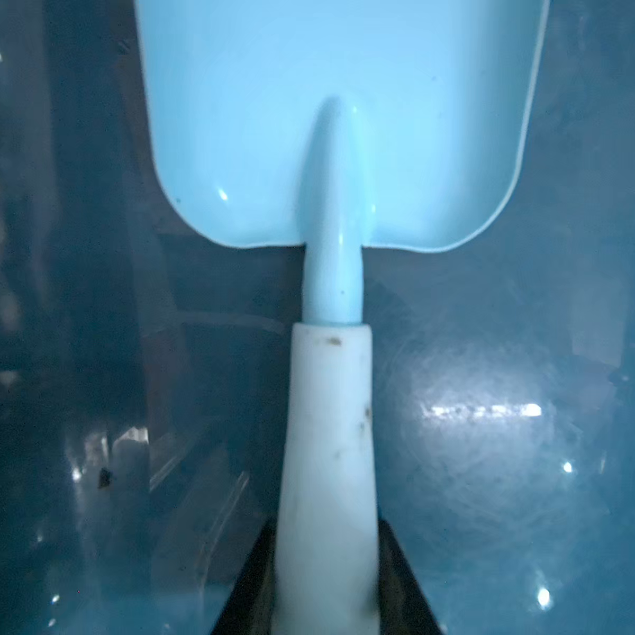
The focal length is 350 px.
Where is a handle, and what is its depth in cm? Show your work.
Location: (327, 525)
Opposite edges: (282, 479), (374, 479)
Size in pixels = 374 − 282 = 92 px
Real size ≈ 1.9 cm
Depth = focal length × real size ÷ size in pixels = 350 × 1.9 ÷ 92 = 7.2 cm
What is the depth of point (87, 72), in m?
0.073
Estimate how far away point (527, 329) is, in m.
0.089
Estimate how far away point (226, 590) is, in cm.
10.0
